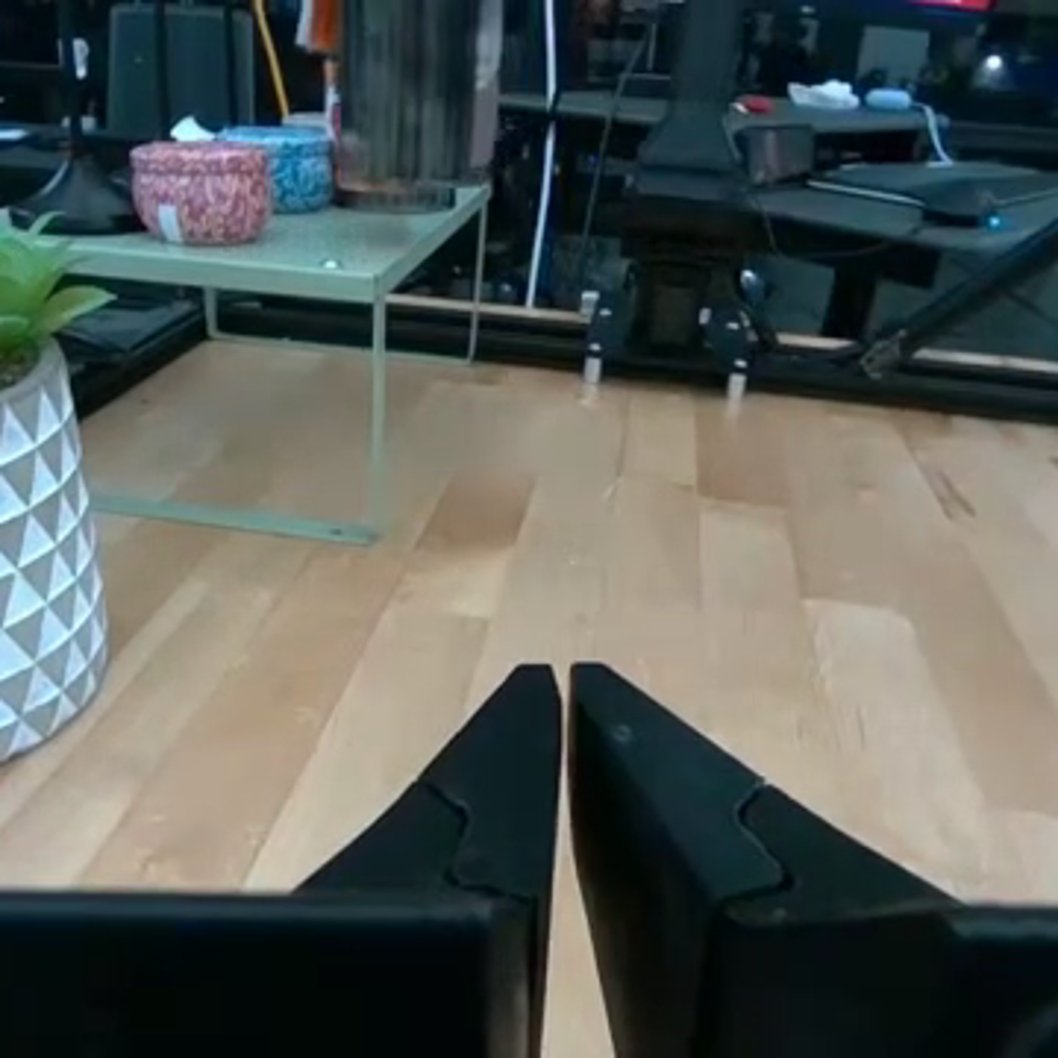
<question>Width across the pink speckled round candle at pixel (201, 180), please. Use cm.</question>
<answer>Roughly 4.2 cm.</answer>
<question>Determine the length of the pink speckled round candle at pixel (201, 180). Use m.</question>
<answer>Roughly 0.061 m.</answer>
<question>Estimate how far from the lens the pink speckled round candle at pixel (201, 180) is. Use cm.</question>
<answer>Roughly 41.5 cm.</answer>
